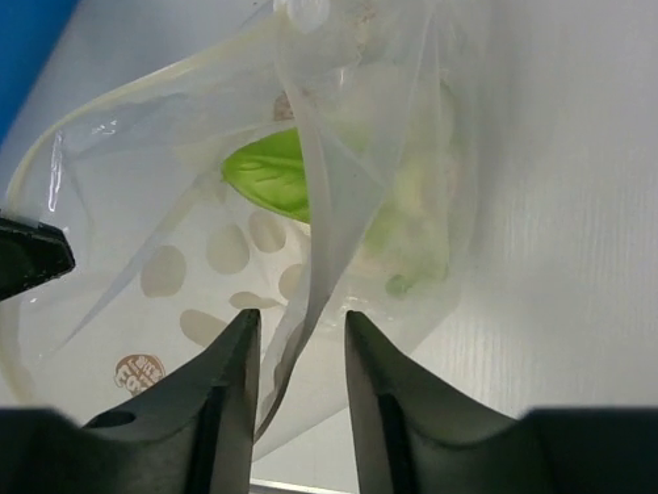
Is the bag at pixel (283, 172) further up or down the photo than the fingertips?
up
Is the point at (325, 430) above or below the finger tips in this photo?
below
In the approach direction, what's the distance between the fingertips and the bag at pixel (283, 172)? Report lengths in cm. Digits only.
10.7
